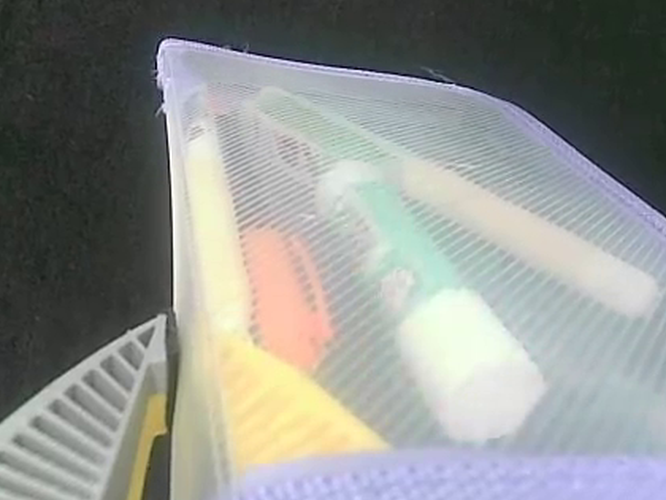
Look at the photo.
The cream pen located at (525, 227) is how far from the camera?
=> about 21.1 cm
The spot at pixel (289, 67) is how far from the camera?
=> about 23.9 cm
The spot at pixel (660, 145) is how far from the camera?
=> about 27.2 cm
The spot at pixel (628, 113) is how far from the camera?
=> about 26.8 cm
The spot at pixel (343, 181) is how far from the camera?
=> about 20.5 cm
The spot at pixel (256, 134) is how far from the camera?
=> about 20.7 cm
